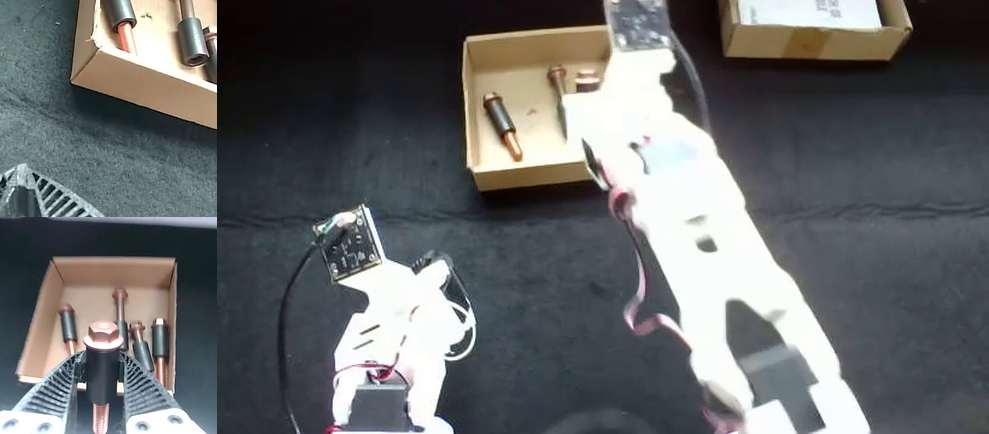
the box located at x=171, y=94 range from camera: 8 inches
est. distance the box located at x=171, y=94 to the spot at x=102, y=0: 4 inches
larger camera distance the spot at x=73, y=35 or the spot at x=170, y=58: the spot at x=170, y=58
the spot at x=105, y=169 depth estimate: 8 inches
camera range to the spot at x=102, y=0: 10 inches
the spot at x=168, y=41 depth value: 10 inches
the spot at x=188, y=162 distance from viewpoint: 9 inches
